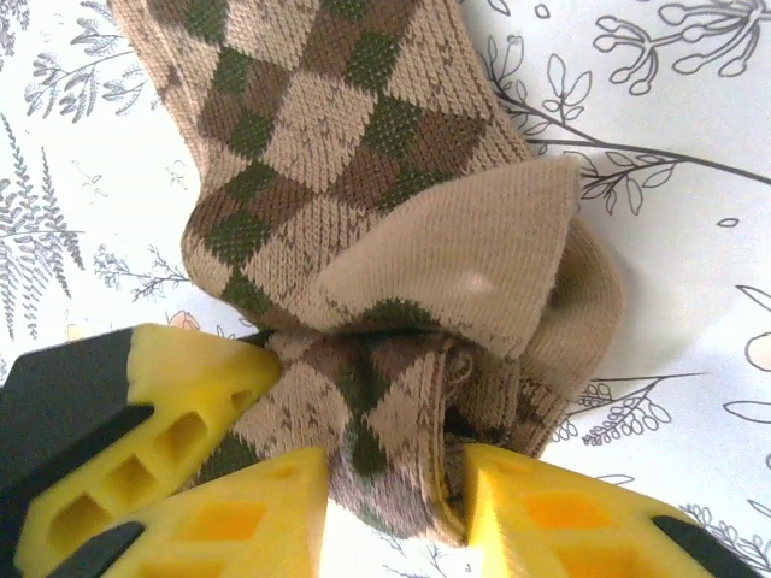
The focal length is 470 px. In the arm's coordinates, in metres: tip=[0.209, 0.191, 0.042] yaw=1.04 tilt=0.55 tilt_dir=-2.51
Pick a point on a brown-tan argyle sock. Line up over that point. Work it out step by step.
Brown-tan argyle sock: at (376, 219)
Spot straight below the gripper: (395, 467)
Offset right in the image ~ -0.013 m
Offset up in the image ~ 0.048 m
Image right, in the arm's axes = (cos(yaw), sin(yaw)) = (cos(1.04), sin(1.04)) = (0.506, 0.862)
Image up, in the arm's axes = (-sin(yaw), cos(yaw)) = (-0.862, 0.506)
Move = offset right * image right + offset up * image up = -0.013 * (0.506, 0.862) + 0.048 * (-0.862, 0.506) = (-0.048, 0.013) m
Target = tip + move = (0.209, 0.191) + (-0.048, 0.013) = (0.161, 0.204) m
Length of the move = sqrt((-0.048)**2 + 0.013**2) = 0.050 m
Lined up before moving (within 0.02 m)? 0.050 >= 0.02, so no
